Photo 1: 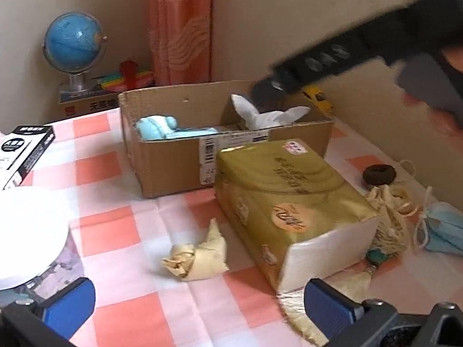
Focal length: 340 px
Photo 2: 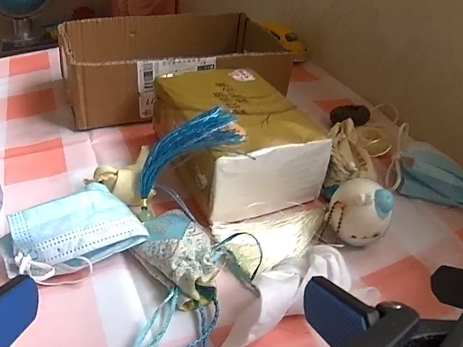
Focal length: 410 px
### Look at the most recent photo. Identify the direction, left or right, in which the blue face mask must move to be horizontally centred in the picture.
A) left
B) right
B

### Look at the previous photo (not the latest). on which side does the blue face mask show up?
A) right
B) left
A

